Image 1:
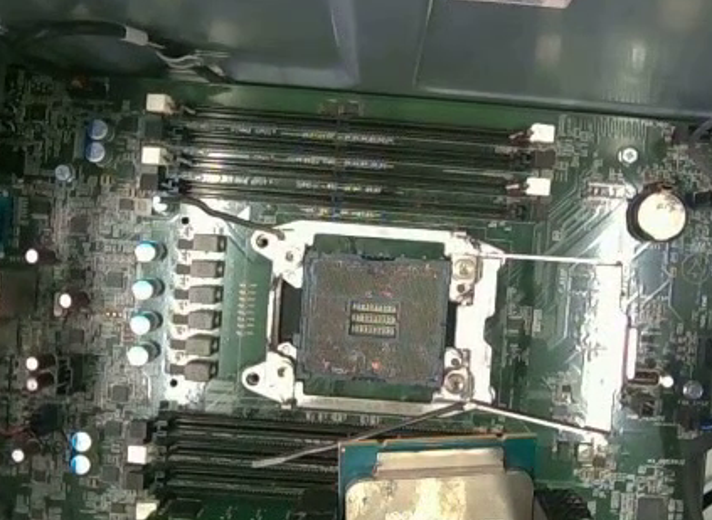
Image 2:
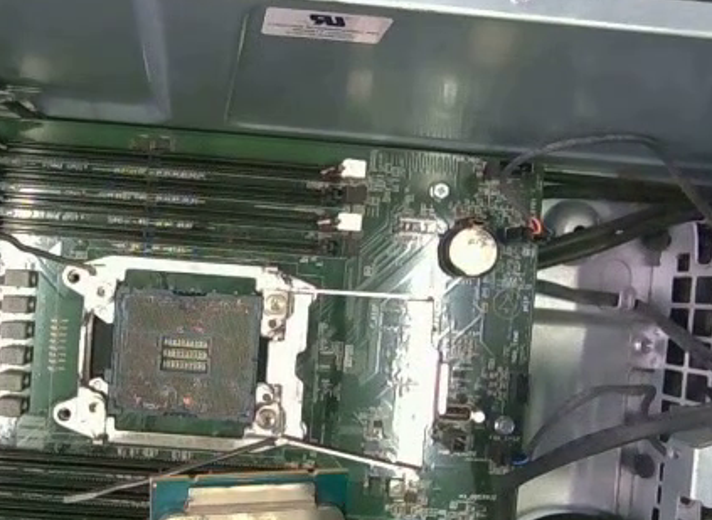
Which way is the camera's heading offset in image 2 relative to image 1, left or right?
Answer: right
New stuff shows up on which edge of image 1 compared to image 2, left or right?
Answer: left
